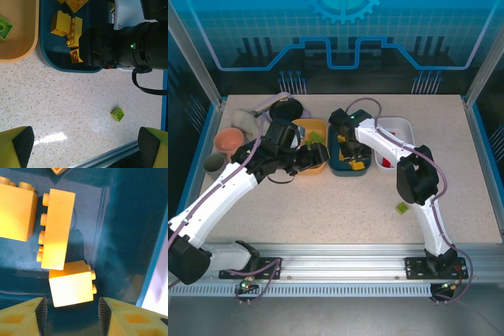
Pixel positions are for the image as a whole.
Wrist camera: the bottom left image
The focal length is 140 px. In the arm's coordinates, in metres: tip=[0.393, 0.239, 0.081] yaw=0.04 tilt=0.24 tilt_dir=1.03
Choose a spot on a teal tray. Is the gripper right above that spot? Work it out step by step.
Teal tray: pixel (126, 220)
Where the gripper would land: (67, 282)
Offset right in the picture ≈ 0.051 m
Offset up in the picture ≈ 0.054 m
Picture right, in the arm's axes = (cos(yaw), sin(yaw)) = (cos(0.04), sin(0.04)) = (0.999, 0.040)
Picture up, in the arm's axes = (-sin(yaw), cos(yaw)) = (-0.040, 0.999)
Move = offset right × picture right + offset up × picture up = 0.051 × (0.999, 0.040) + 0.054 × (-0.040, 0.999) = (0.049, 0.056) m
Goal = tip + move = (0.393, 0.239) + (0.049, 0.056) = (0.442, 0.295) m
Distance to move = √(0.049² + 0.056²) = 0.074 m
Lined up (within 0.02 m)? 0.074 ≥ 0.02, so no
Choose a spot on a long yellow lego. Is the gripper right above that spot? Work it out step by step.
Long yellow lego: pixel (56, 229)
Where the gripper would land: (67, 282)
Offset right in the picture ≈ -0.008 m
Offset up in the picture ≈ 0.047 m
Picture right, in the arm's axes = (cos(yaw), sin(yaw)) = (cos(0.04), sin(0.04)) = (0.999, 0.040)
Picture up, in the arm's axes = (-sin(yaw), cos(yaw)) = (-0.040, 0.999)
Move = offset right × picture right + offset up × picture up = -0.008 × (0.999, 0.040) + 0.047 × (-0.040, 0.999) = (-0.010, 0.047) m
Goal = tip + move = (0.393, 0.239) + (-0.010, 0.047) = (0.383, 0.286) m
Distance to move = √((-0.010)² + 0.047²) = 0.048 m
Lined up (within 0.02 m)? 0.048 ≥ 0.02, so no
